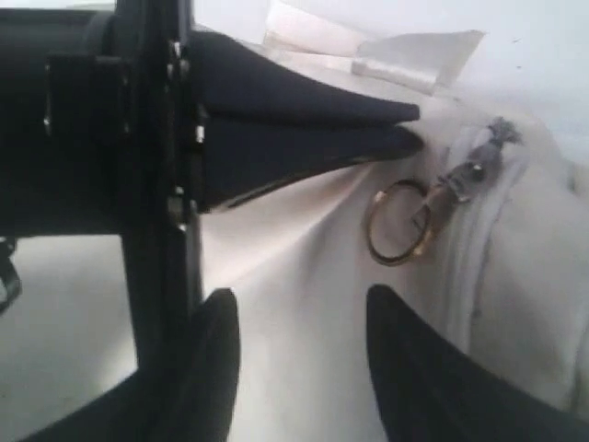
In this image, the depth of the spot at pixel [114, 369] is roughly 25 cm.
The spot at pixel [179, 351] sits 9 cm from the camera.
As far as I can tell, the spot at pixel [430, 385] is 7 cm from the camera.
The spot at pixel [347, 43] is at a depth of 40 cm.
Relative to the camera, the spot at pixel [62, 261] sits at a depth of 28 cm.
Weighing the spot at pixel [401, 393] against the spot at pixel [304, 46] for camera distance, the nearer is the spot at pixel [401, 393].
